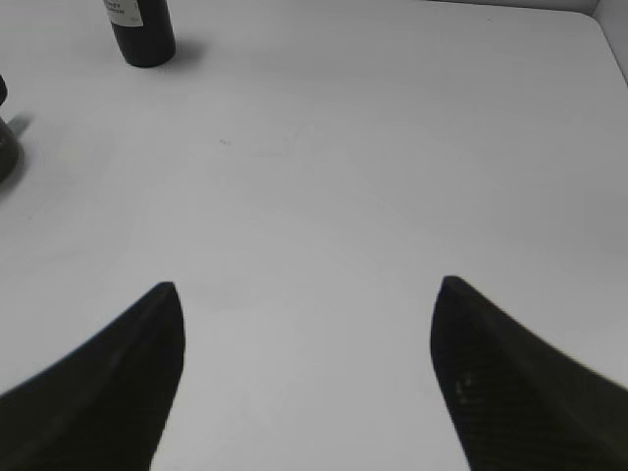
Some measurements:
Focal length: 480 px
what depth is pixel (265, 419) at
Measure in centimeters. 28.9 centimeters.
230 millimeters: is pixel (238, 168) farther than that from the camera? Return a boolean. true
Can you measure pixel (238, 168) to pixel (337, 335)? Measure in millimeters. Straight line: 175 millimeters.
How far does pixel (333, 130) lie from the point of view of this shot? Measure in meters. About 0.452 meters.
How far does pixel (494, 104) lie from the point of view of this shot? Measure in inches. 18.8 inches from the camera.
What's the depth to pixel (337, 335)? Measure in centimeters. 32.3 centimeters.
